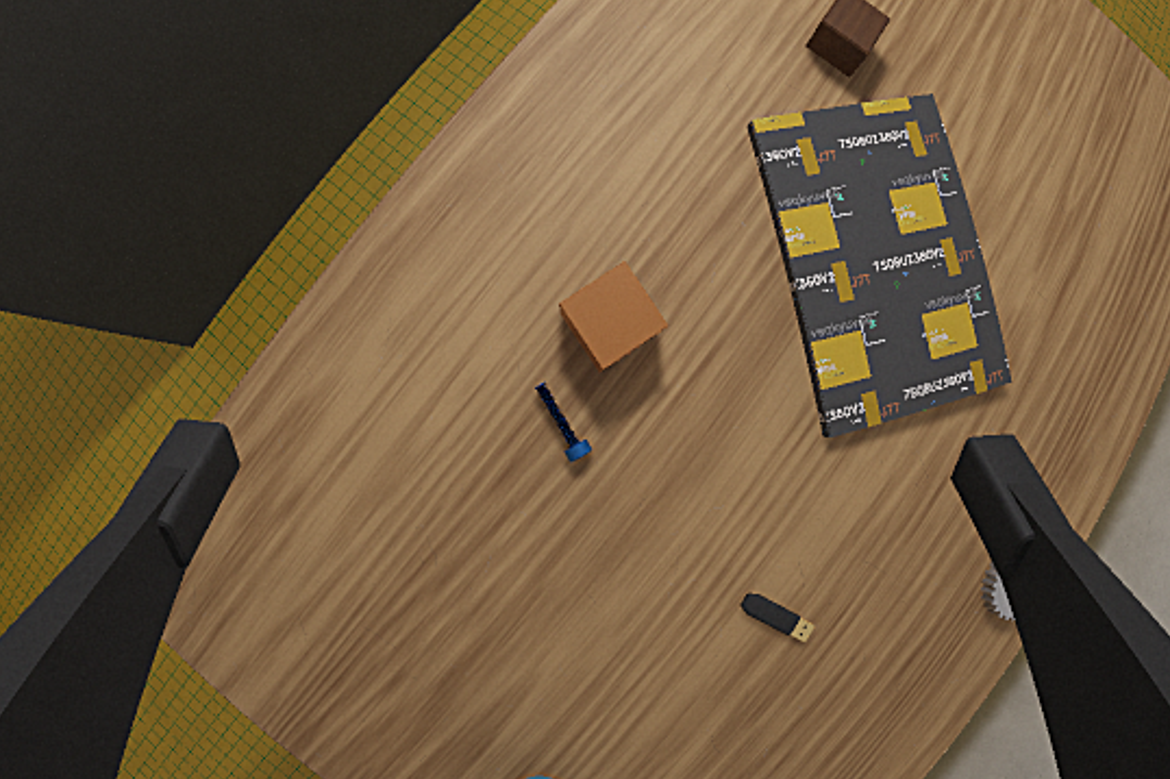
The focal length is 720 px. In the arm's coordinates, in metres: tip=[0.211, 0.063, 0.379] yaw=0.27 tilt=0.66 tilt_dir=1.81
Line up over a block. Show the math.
Block: at (612, 316)
Where the gripper would land, going straight down: (574, 417)
Offset right in the image ≈ 0.018 m
Offset up in the image ≈ 0.055 m
Image right, in the arm's axes = (cos(yaw), sin(yaw)) = (cos(0.27), sin(0.27)) = (0.964, 0.267)
Image up, in the arm's axes = (-sin(yaw), cos(yaw)) = (-0.267, 0.964)
Move = offset right · image right + offset up · image up = 0.018 · (0.964, 0.267) + 0.055 · (-0.267, 0.964) = (0.003, 0.058) m
New position = tip + move = (0.211, 0.063) + (0.003, 0.058) = (0.214, 0.121) m
Distance to move = √(0.003² + 0.058²) = 0.058 m
Lined up before the move (within 0.02 m)? 0.058 ≥ 0.02, so no
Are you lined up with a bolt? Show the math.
Bolt: at (564, 427)
Where the gripper would land, going straight down: (574, 417)
Offset right in the image ≈ -0.006 m
Offset up in the image ≈ -0.006 m
Image right, in the arm's axes = (cos(yaw), sin(yaw)) = (cos(0.27), sin(0.27)) = (0.964, 0.267)
Image up, in the arm's axes = (-sin(yaw), cos(yaw)) = (-0.267, 0.964)
Move = offset right · image right + offset up · image up = -0.006 · (0.964, 0.267) + (-0.006) · (-0.267, 0.964) = (-0.004, -0.007) m
New position = tip + move = (0.211, 0.063) + (-0.004, -0.007) = (0.207, 0.056) m
Distance to move = √((-0.004)² + (-0.007)²) = 0.008 m
Lined up (within 0.02 m)? 0.008 < 0.02, so yes
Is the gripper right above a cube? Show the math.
Cube: at (849, 31)
Where the gripper would land, going straight down: (574, 417)
Offset right in the image ≈ 0.172 m
Offset up in the image ≈ 0.242 m
Image right, in the arm's axes = (cos(yaw), sin(yaw)) = (cos(0.27), sin(0.27)) = (0.964, 0.267)
Image up, in the arm's axes = (-sin(yaw), cos(yaw)) = (-0.267, 0.964)
Move = offset right · image right + offset up · image up = 0.172 · (0.964, 0.267) + 0.242 · (-0.267, 0.964) = (0.101, 0.279) m
New position = tip + move = (0.211, 0.063) + (0.101, 0.279) = (0.312, 0.342) m
Distance to move = √(0.101² + 0.279²) = 0.297 m
Lined up (within 0.02 m)? 0.297 ≥ 0.02, so no
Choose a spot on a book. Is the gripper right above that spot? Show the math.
Book: at (879, 260)
Where the gripper would land, going straight down: (574, 417)
Offset right in the image ≈ 0.189 m
Offset up in the image ≈ 0.097 m
Image right, in the arm's axes = (cos(yaw), sin(yaw)) = (cos(0.27), sin(0.27)) = (0.964, 0.267)
Image up, in the arm's axes = (-sin(yaw), cos(yaw)) = (-0.267, 0.964)
Move = offset right · image right + offset up · image up = 0.189 · (0.964, 0.267) + 0.097 · (-0.267, 0.964) = (0.156, 0.144) m
New position = tip + move = (0.211, 0.063) + (0.156, 0.144) = (0.367, 0.207) m
Distance to move = √(0.156² + 0.144²) = 0.212 m
Lined up (within 0.02 m)? 0.212 ≥ 0.02, so no
